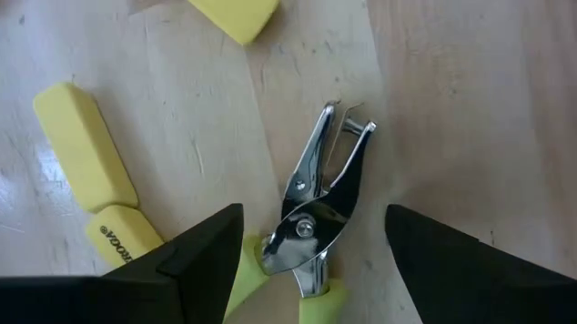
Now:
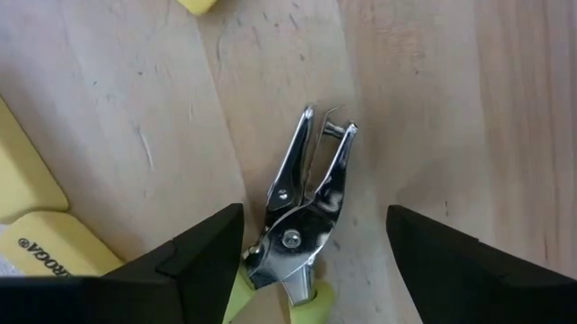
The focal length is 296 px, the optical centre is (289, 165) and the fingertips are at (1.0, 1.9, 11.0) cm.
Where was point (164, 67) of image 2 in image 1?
[217, 90]
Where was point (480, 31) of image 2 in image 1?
[528, 48]
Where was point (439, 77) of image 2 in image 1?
[477, 93]
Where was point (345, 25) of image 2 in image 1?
[378, 47]
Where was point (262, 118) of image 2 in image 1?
[298, 134]
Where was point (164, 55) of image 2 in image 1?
[218, 80]
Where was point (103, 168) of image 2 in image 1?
[165, 174]
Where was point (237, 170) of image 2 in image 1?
[273, 180]
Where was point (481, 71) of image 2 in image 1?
[530, 89]
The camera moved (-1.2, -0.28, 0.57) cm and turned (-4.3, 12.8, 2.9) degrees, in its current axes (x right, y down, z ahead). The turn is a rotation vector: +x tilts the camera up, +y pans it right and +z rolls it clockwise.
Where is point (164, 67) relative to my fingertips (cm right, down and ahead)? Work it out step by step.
Match in image 1: (217, 90)
Lens distortion: small
Corrected for the turn = (217, 90) rotated by (4.3, -12.8, -2.9) degrees = (134, 64)
Parallax in x = 134 − 164 = -30 px
Pixels from centre = 134 − 289 = -155 px
Depth = (focal length × move right − pixels from centre × move ahead) / parallax = (296 × (-1.2) − (-155) × 0.57) / (-30) = (-355.2 − (-88.35)) / (-30) = -266.85 / (-30) = 8.9 cm
Right of the camera = (x − centre x) × depth / focal length = (164 − 289) × 8.9 / 296 = -3.8 cm
Down from the camera = (y − centre y) × depth / focal length = (67 − 165) × 8.9 / 296 = -2.9 cm
From the fingertips = (right, down, depth) − fingertips = (-3.8, -2.9, 8.9) − (1.0, 1.9, 11.0) = (-4.8, -4.8, -2.1) cm
Would closing now pinch that exact spot? no
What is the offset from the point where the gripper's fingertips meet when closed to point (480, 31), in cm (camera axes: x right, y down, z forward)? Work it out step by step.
Match in image 1: (528, 48)
Lens distortion: small
Corrected for the turn = (528, 48) rotated by (4.3, -12.8, -2.9) degrees = (434, 30)
Parallax in x = 434 − 480 = -46 px
Pixels from centre = 434 − 289 = 145 px
Depth = (focal length × move right − pixels from centre × move ahead) / parallax = (296 × (-1.2) − 145 × 0.57) / (-46) = (-355.2 − 82.65) / (-46) = -437.85 / (-46) = 9.5 cm
Right of the camera ≈ 6.3 cm
Down from the camera ≈ -4.4 cm
From the fingertips = (right, down, depth) − fingertips = (6.3, -4.4, 9.5) − (1.0, 1.9, 11.0) = (5.3, -6.3, -1.5) cm
Would closing now pinch that exact spot? no
